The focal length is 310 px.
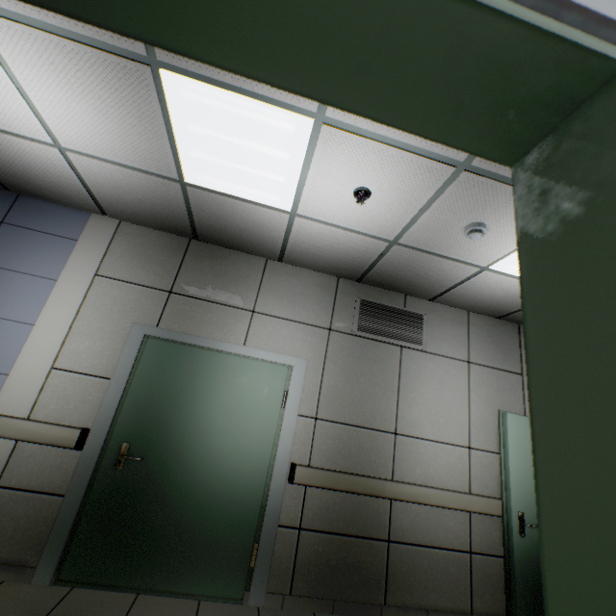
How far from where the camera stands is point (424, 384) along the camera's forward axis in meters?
3.67

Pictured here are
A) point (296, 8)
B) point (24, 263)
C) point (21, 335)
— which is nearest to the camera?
point (296, 8)

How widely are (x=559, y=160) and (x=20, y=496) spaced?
3.95m

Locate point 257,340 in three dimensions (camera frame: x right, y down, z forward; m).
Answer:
(-0.56, 0.36, 3.42)

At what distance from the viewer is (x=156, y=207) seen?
123 inches

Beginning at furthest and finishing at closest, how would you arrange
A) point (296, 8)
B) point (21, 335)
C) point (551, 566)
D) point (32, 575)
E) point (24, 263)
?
1. point (24, 263)
2. point (21, 335)
3. point (32, 575)
4. point (296, 8)
5. point (551, 566)

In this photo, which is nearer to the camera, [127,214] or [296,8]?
[296,8]

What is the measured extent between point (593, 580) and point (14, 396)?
3.85m

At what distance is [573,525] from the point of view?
0.36 m

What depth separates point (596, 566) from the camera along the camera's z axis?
332mm

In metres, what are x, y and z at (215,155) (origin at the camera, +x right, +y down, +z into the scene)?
(-0.71, -1.16, 2.35)

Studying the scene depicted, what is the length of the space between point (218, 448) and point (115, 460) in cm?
90

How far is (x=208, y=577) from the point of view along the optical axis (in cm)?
267

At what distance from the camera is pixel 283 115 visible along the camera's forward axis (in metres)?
1.94

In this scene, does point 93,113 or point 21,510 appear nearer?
point 93,113

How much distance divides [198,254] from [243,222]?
81 centimetres

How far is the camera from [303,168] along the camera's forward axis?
2334mm

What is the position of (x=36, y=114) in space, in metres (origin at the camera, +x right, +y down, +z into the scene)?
(-2.02, -1.44, 2.29)

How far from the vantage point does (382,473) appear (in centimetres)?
325

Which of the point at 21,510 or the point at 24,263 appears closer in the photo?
the point at 21,510

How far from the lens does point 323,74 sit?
20.2 inches

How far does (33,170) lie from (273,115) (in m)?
2.58

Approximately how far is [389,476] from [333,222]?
2.68m
